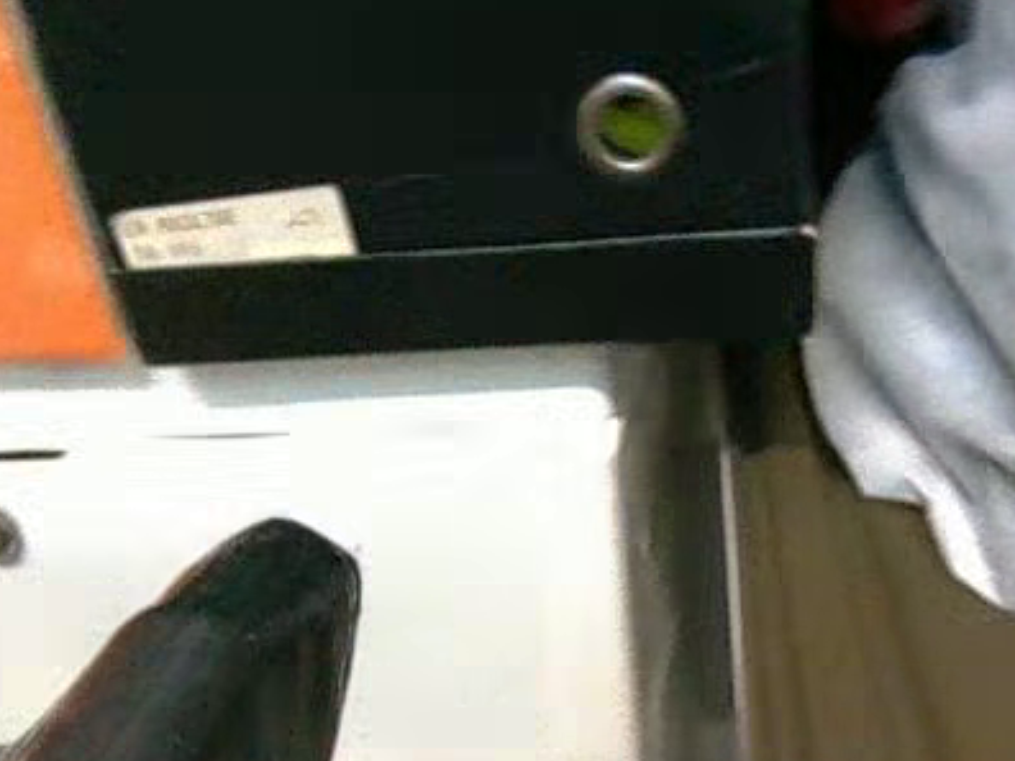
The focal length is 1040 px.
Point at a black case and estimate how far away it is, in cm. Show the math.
Pixel: (442, 106)
Endpoints: (67, 146), (821, 146)
Apparent size = 821 - 67 = 754 px
Real size ≈ 19.4 cm
Depth = focal length × real size / apparent size = 1040 × 19.4 / 754 = 26.8 cm
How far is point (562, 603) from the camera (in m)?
0.325
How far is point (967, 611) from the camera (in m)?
0.281
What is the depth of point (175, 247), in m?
0.281
